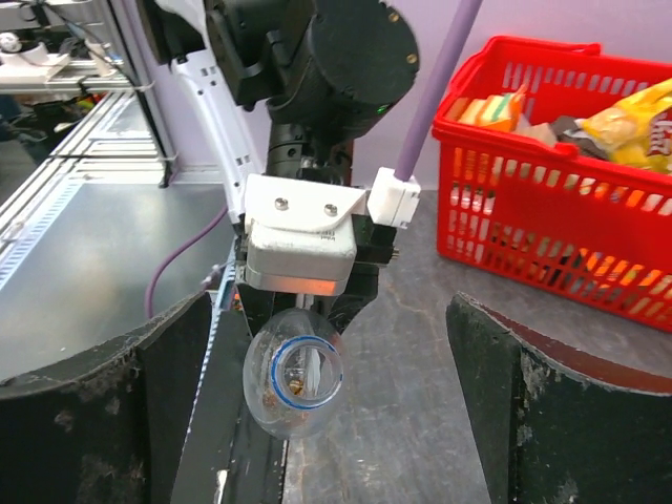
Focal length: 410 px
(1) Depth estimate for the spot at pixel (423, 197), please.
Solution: Close to 75.1cm.
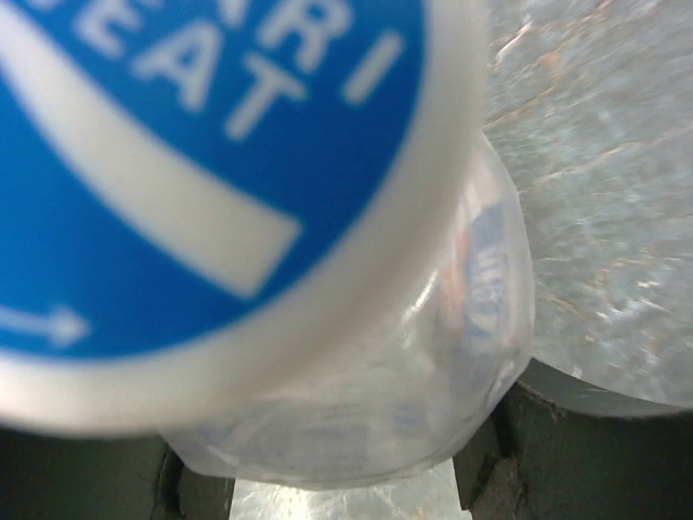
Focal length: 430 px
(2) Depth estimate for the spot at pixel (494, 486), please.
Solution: Close to 6.9cm.
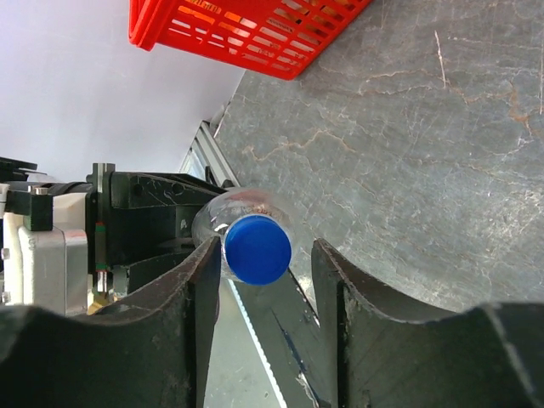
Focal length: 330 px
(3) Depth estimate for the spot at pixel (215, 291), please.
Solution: Close to 13.4cm.
